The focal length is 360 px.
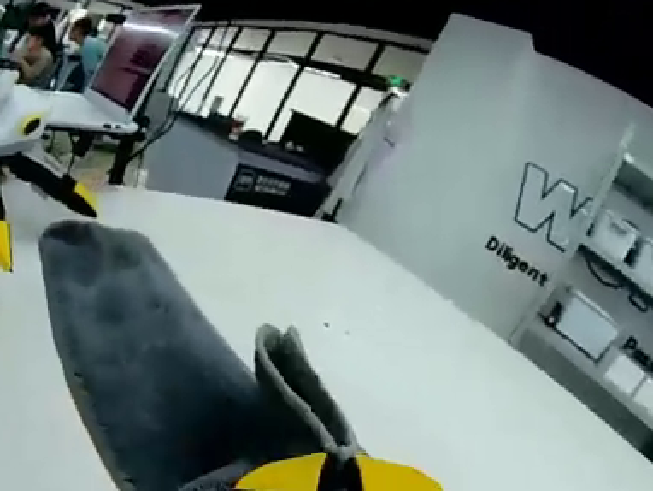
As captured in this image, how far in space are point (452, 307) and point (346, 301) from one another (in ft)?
1.503

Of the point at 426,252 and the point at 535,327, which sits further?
the point at 426,252

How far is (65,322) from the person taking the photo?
25.7 centimetres

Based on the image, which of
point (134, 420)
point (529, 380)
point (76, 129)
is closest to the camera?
point (134, 420)

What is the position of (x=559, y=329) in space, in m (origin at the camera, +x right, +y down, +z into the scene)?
(1.399, 0.460, 1.793)

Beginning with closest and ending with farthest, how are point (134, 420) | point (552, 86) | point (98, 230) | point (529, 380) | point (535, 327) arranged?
1. point (134, 420)
2. point (98, 230)
3. point (529, 380)
4. point (535, 327)
5. point (552, 86)

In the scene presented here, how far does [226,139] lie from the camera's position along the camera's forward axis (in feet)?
7.350

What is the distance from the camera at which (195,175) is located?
2.407 meters

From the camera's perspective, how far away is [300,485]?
0.081 meters

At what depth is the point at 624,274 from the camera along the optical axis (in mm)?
1449

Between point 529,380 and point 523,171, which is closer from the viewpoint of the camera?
point 529,380

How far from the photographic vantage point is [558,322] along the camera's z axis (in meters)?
1.803

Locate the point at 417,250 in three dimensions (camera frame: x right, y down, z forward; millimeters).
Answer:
(694, 32, 2687)

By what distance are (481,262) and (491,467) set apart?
2.316 metres

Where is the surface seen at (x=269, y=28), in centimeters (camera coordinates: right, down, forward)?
(-83.6, -324.7, 461.2)

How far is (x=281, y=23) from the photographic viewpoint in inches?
173.10

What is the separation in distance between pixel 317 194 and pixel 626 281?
7.748 ft

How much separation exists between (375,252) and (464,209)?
1.691 meters

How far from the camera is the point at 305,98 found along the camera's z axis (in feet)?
13.520

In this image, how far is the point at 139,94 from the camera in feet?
1.733

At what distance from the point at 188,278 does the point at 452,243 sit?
2.401 m

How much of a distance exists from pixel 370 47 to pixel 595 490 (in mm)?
4192

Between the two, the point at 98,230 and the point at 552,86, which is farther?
the point at 552,86
